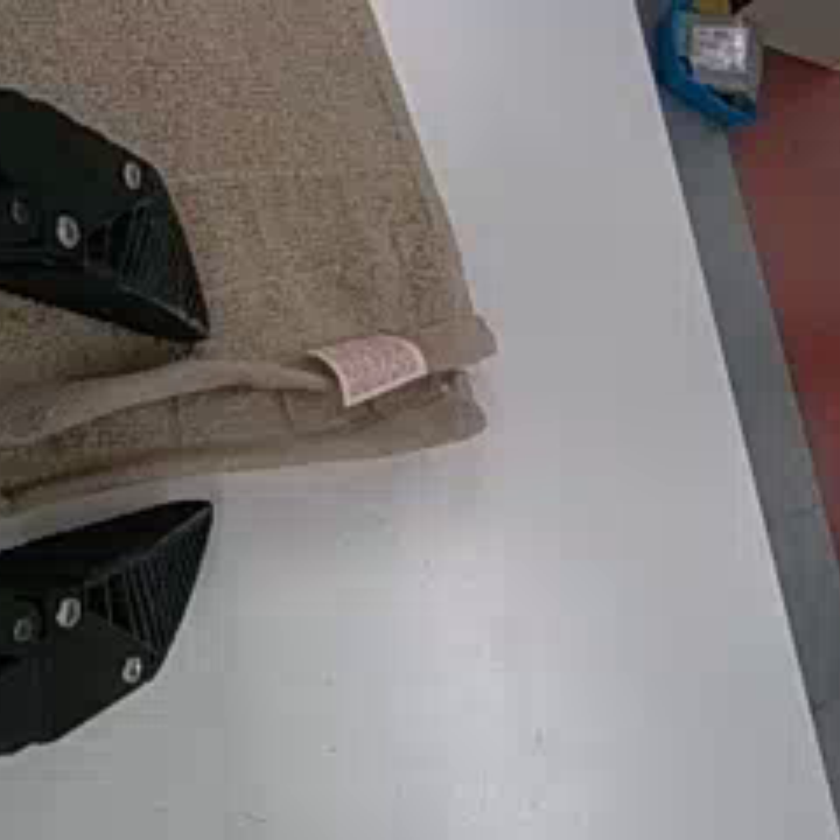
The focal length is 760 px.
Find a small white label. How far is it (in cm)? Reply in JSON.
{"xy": [376, 362], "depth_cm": 23.3}
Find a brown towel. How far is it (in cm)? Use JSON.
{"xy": [341, 264], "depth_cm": 24.3}
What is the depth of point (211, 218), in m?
0.222
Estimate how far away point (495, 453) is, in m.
0.273
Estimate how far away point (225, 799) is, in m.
0.197
